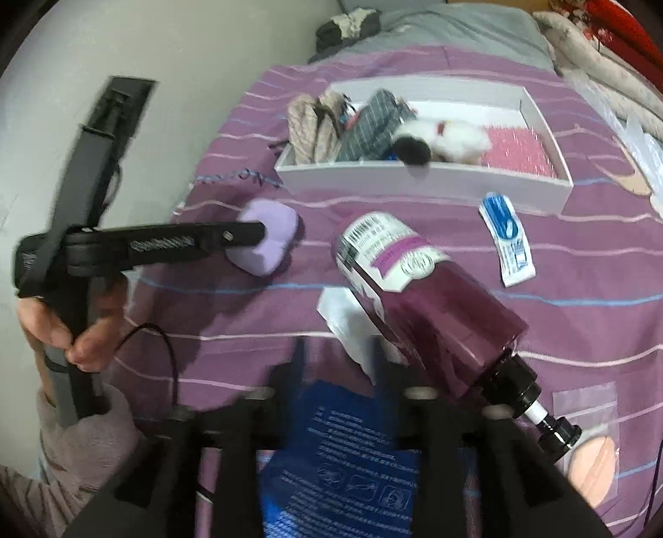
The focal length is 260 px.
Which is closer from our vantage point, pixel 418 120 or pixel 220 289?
pixel 418 120

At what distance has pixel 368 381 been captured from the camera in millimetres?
143

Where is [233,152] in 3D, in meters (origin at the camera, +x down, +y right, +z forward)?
(-0.145, -0.123, 0.286)

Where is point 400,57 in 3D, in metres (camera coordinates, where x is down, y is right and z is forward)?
(-0.346, 0.109, 0.310)

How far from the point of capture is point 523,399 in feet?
0.276

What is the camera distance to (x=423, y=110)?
0.270 metres

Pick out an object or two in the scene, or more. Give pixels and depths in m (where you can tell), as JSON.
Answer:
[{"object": "white sachet", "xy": [344, 314], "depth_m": 0.172}, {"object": "dark purple pump bottle", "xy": [425, 305], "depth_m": 0.120}, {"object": "clear bag", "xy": [592, 463]}, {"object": "blue sachet", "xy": [506, 241], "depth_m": 0.160}]

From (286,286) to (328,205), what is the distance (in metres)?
0.084

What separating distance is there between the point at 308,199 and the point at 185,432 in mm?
217

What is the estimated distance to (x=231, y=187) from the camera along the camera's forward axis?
244 mm

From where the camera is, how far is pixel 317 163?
23.2cm

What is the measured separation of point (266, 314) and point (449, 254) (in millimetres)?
142

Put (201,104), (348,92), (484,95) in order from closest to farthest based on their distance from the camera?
1. (484,95)
2. (348,92)
3. (201,104)

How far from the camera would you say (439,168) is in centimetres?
17.4

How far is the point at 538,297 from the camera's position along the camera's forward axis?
135 millimetres

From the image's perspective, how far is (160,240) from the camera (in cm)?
10.4

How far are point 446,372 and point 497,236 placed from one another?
119 millimetres

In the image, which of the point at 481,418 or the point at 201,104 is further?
the point at 201,104
